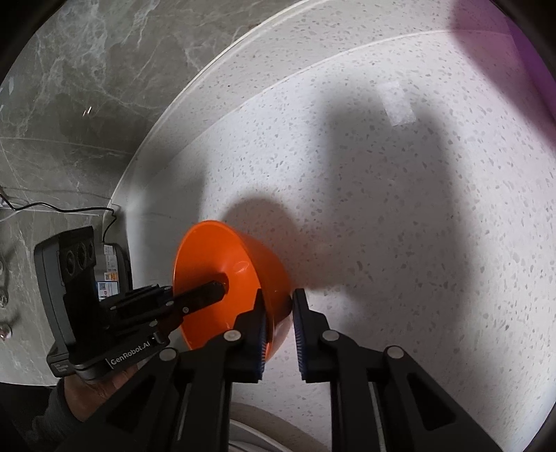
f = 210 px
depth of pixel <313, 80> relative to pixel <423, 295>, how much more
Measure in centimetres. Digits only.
4.9
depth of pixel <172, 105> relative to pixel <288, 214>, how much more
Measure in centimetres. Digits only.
3.8
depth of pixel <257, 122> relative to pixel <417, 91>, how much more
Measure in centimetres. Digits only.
9.0
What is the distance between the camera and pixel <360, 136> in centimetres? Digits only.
13.0
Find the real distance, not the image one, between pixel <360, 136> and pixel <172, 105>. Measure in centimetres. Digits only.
22.4
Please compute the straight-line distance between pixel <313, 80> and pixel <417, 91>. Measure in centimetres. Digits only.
9.4
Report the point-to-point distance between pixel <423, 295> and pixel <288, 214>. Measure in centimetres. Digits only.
11.3
